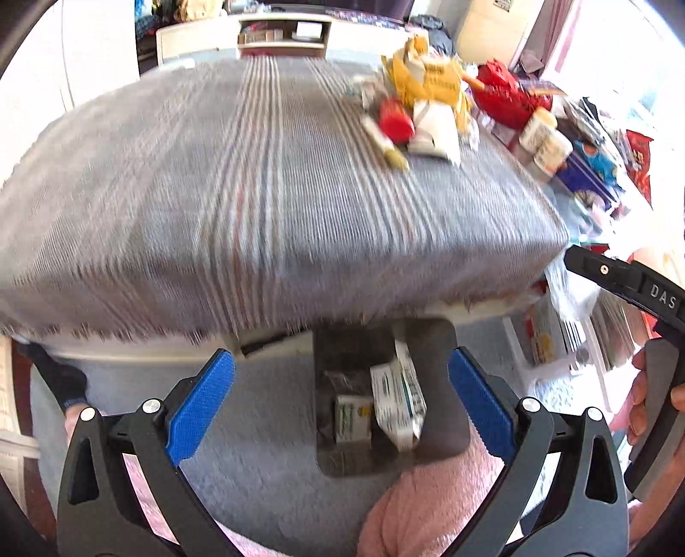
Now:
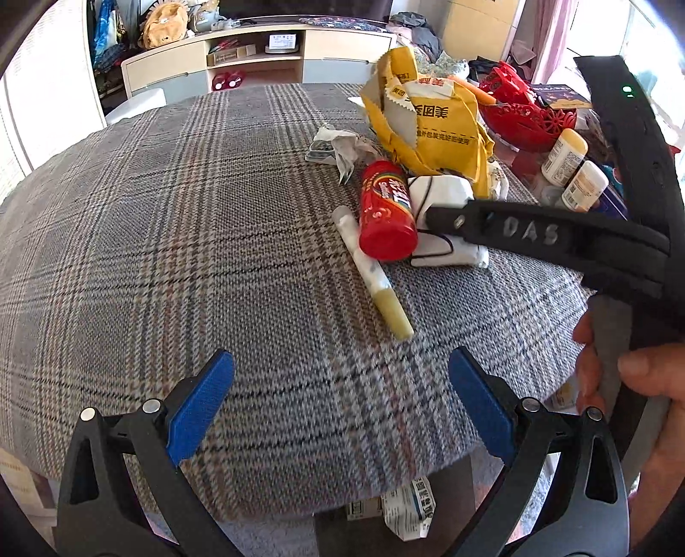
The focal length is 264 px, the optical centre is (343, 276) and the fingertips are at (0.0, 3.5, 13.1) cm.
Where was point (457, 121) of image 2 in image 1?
[449, 75]
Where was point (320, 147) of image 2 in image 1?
[351, 91]
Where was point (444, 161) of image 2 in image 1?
[438, 96]
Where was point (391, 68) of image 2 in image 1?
[414, 44]
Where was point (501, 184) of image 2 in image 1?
[471, 124]
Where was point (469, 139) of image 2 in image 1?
[455, 87]
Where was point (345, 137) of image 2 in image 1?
[369, 82]
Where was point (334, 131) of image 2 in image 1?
[362, 78]
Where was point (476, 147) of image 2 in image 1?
[459, 93]
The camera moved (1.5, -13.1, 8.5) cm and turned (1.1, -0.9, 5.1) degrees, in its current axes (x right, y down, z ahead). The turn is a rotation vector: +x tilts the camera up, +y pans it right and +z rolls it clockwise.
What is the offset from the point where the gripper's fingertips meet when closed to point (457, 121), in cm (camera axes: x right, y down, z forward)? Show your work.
In image 1: (449, 75)
Lens distortion: too large to triangulate
Depth by eye: about 13.9 cm
Right of the camera: about 7.5 cm
Down from the camera: about -10.1 cm
From the fingertips = (right, down, depth) - fingertips = (7.5, -10.1, 13.9) - (0.0, 3.5, 13.1) = (7.5, -13.6, 0.8) cm
Between the fingers? no
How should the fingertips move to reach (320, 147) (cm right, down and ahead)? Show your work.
In image 1: (351, 91)
Lens distortion: too large to triangulate
Depth by eye: about 22.1 cm
Right of the camera: about -2.1 cm
Down from the camera: about -11.8 cm
From the fingertips = (right, down, depth) - fingertips = (-2.1, -11.8, 22.1) - (0.0, 3.5, 13.1) = (-2.1, -15.3, 9.0) cm
Between the fingers? no
